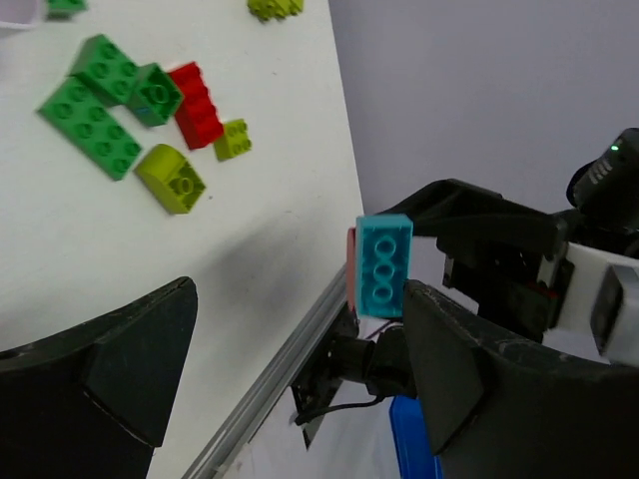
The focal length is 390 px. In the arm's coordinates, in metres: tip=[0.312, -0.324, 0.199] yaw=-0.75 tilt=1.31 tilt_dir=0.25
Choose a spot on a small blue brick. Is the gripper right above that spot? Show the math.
Small blue brick: pixel (382, 235)
Going straight down, the gripper lands at: (31, 279)
Offset right in the image ≈ 0.099 m
Offset up in the image ≈ 0.028 m
Image right, in the arm's axes = (cos(yaw), sin(yaw)) = (cos(-0.75), sin(-0.75)) = (0.732, -0.682)
Image up, in the arm's axes = (-sin(yaw), cos(yaw)) = (0.682, 0.732)
Move = offset right × image right + offset up × image up = 0.099 × (0.732, -0.682) + 0.028 × (0.682, 0.732) = (0.092, -0.047) m
New position = tip + move = (0.312, -0.324) + (0.092, -0.047) = (0.404, -0.371) m
Length of the move = √(0.092² + (-0.047)²) = 0.103 m
Lined up (within 0.02 m)? 0.103 ≥ 0.02, so no
